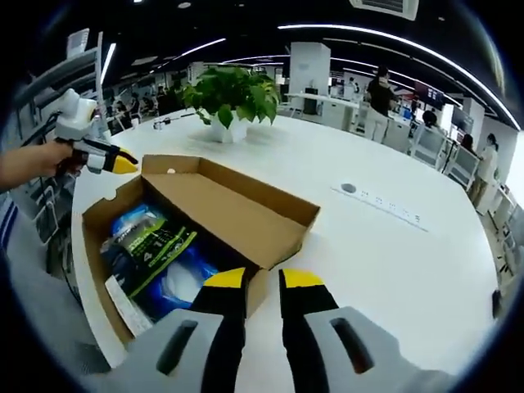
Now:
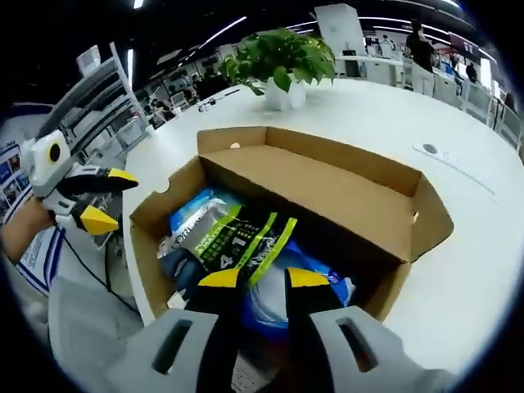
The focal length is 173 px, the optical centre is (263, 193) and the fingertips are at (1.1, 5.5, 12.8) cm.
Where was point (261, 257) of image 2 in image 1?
[170, 254]
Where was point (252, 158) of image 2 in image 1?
[180, 185]
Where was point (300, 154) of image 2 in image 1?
[221, 184]
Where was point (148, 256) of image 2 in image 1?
[93, 249]
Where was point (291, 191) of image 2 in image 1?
[197, 213]
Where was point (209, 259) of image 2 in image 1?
[137, 254]
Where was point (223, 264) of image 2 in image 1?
[146, 258]
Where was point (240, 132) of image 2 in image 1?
[177, 160]
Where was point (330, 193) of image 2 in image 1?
[227, 218]
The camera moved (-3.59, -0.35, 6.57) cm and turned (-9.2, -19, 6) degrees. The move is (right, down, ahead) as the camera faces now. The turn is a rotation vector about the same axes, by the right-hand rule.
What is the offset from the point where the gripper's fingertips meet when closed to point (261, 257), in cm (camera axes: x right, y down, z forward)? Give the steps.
Match in image 1: (170, 254)
Lens distortion: too large to triangulate
Estimated depth ~ 13.3 cm
Right of the camera ~ -0.1 cm
Down from the camera ~ 5.1 cm
Offset = (right, down, depth) - fingertips = (-0.1, 5.1, 13.3) - (1.1, 5.5, 12.8) = (-1.2, -0.4, 0.5) cm
Would the fingertips close on that exact spot? maybe
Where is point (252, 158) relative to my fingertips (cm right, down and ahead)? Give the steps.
Match in image 1: (180, 185)
Lens distortion: too large to triangulate
Estimated depth ~ 25.0 cm
Right of the camera ~ -1.5 cm
Down from the camera ~ -5.2 cm
Offset = (right, down, depth) - fingertips = (-1.5, -5.2, 25.0) - (1.1, 5.5, 12.8) = (-2.6, -10.7, 12.2) cm
Would the fingertips close on that exact spot? no
